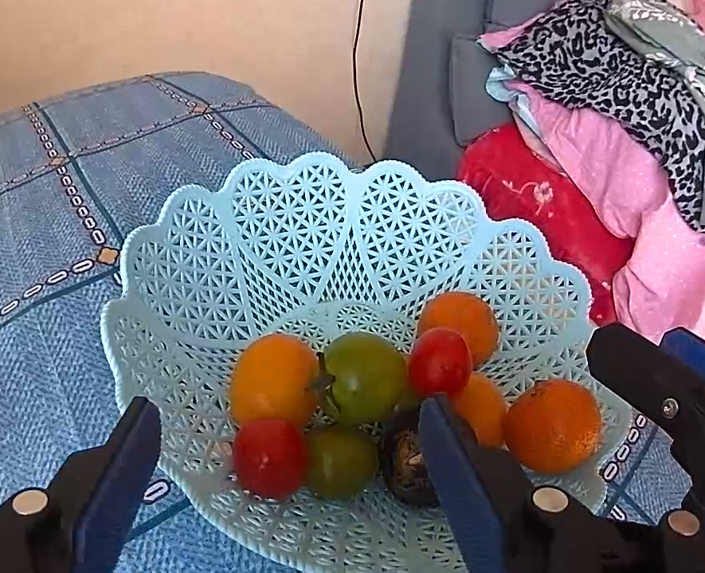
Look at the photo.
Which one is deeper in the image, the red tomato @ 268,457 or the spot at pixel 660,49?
The spot at pixel 660,49
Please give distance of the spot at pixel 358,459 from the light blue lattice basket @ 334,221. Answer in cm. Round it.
14 cm
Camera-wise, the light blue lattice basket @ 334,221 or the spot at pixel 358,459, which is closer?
The spot at pixel 358,459
